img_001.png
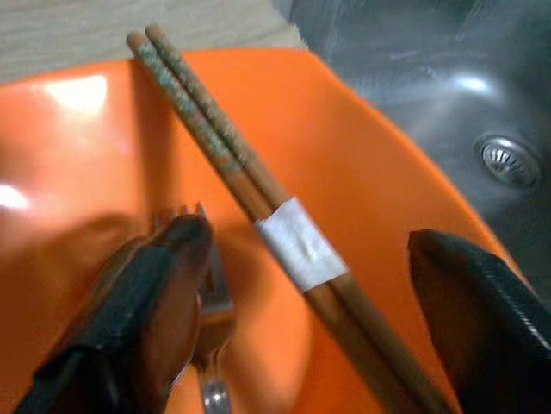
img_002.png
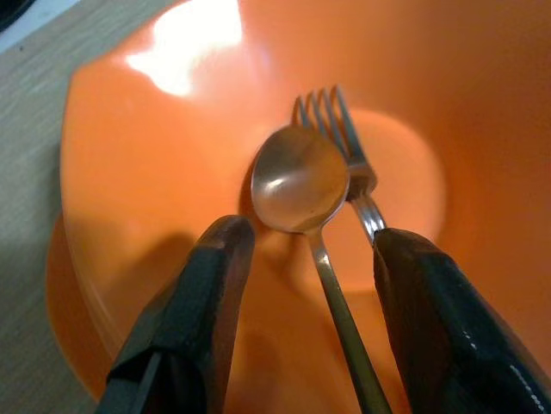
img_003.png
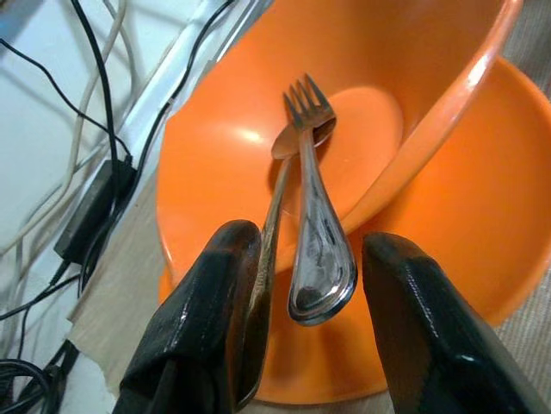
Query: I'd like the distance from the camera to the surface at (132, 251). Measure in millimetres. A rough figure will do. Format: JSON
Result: {"value_mm": 350}
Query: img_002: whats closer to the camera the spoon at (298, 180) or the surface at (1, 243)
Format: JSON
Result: {"value": "spoon at (298, 180)"}
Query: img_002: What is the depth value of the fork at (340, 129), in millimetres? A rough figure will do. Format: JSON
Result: {"value_mm": 167}
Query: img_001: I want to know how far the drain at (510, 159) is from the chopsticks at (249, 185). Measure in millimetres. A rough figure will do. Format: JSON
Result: {"value_mm": 517}
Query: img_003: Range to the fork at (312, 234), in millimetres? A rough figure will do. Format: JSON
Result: {"value_mm": 105}
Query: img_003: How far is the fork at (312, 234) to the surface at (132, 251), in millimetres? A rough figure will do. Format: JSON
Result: {"value_mm": 292}
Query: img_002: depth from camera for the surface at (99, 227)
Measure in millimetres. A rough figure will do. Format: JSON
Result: {"value_mm": 109}
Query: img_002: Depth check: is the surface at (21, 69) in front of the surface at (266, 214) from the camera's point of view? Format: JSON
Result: {"value": false}
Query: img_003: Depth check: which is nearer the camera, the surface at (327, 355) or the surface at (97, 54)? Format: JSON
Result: {"value": "surface at (327, 355)"}
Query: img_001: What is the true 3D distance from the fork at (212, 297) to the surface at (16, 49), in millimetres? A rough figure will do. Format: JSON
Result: {"value_mm": 212}
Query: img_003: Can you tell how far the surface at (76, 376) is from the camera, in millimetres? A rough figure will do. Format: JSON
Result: {"value_mm": 323}
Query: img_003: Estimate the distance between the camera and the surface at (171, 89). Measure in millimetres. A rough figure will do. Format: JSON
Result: {"value_mm": 490}
